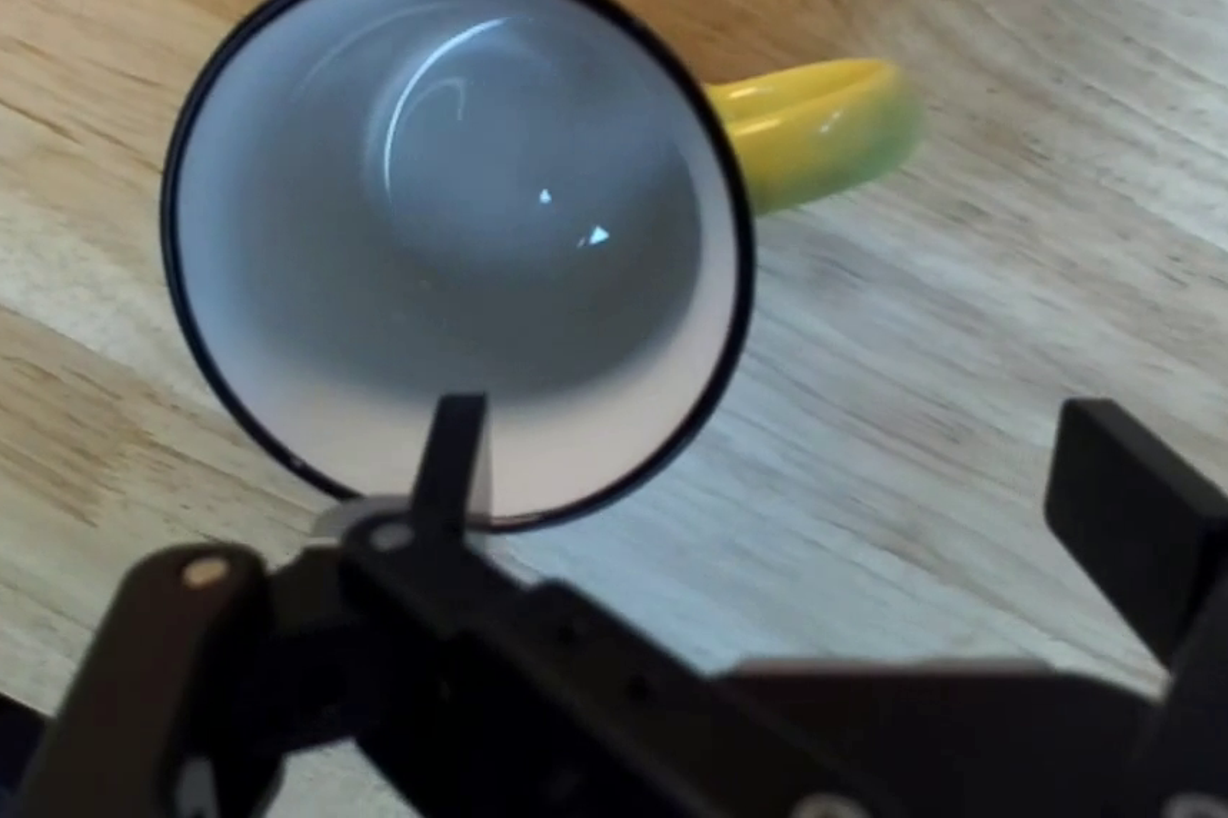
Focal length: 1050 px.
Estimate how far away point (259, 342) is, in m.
0.200
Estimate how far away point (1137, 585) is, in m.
0.137
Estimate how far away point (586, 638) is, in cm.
9.1
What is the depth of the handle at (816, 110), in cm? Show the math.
Actual span ≈ 2.7 cm
Edge pixels: (802, 66), (843, 190)
Span in the image = √((843 - 802)² + (190 - 66)²) = 131 px
Distance from the camera = focal length × actual span / span in the image = 1050 × 2.7 / 131 = 21.6 cm
